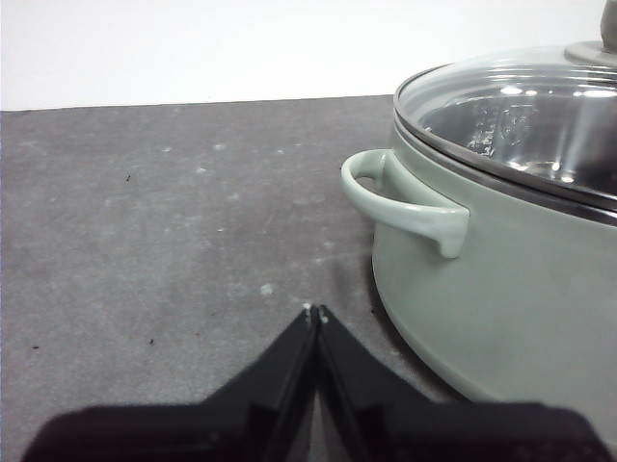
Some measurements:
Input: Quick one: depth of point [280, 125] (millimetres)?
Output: The camera is 621 millimetres from point [280, 125].
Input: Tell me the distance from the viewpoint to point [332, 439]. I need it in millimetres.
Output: Around 98 millimetres.
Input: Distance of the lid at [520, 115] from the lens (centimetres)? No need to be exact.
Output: Its depth is about 32 centimetres.
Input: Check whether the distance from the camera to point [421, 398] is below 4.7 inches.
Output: Yes
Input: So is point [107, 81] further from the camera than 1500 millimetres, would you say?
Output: No
